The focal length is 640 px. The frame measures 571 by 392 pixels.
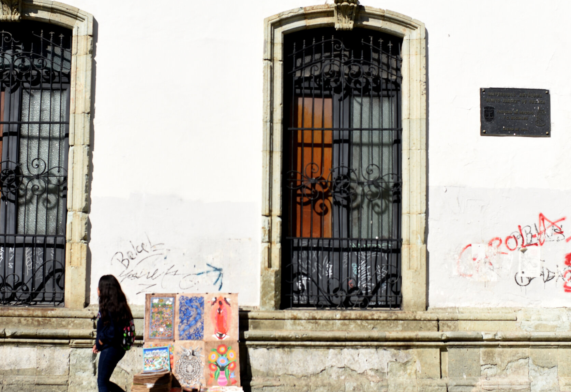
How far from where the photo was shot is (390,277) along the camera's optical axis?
25.4 ft

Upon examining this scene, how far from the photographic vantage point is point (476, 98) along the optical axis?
7.73m

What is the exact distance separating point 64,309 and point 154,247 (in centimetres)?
124

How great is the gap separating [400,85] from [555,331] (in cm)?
342

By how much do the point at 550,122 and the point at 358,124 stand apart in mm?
2283

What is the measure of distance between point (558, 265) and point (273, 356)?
3549 mm

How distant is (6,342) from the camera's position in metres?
7.19

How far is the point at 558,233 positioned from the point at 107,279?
5.21 meters

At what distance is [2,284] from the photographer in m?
7.56

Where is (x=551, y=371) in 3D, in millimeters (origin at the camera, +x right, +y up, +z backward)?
(3082, -2038, -7515)

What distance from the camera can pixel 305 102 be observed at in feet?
25.8

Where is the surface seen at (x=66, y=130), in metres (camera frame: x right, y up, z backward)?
(-2.64, 0.79, -7.67)

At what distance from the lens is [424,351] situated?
742 cm

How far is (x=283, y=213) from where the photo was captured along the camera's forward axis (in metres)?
7.67

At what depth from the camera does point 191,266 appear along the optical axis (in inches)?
293

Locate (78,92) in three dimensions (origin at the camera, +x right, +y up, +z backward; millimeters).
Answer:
(-2422, 1205, -7454)

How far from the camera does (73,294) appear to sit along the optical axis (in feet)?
24.1

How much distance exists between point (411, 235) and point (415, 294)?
68 cm
